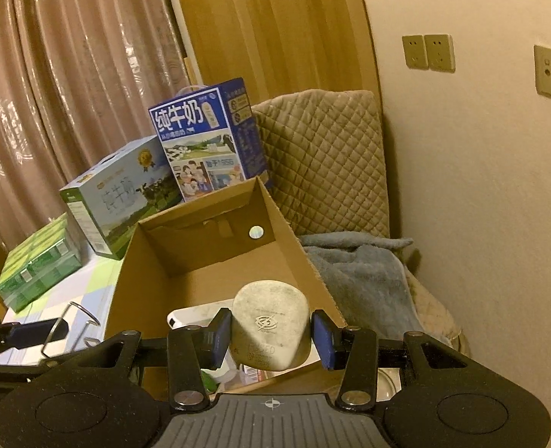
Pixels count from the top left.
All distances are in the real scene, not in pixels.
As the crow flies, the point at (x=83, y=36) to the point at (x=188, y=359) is 1.74 meters.
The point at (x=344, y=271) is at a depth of 0.72 meters.
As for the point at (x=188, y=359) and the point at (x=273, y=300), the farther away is the point at (x=273, y=300).
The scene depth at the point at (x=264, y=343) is 0.12 meters.
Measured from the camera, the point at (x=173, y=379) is 0.06 meters away.
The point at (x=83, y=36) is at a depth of 1.02 meters.
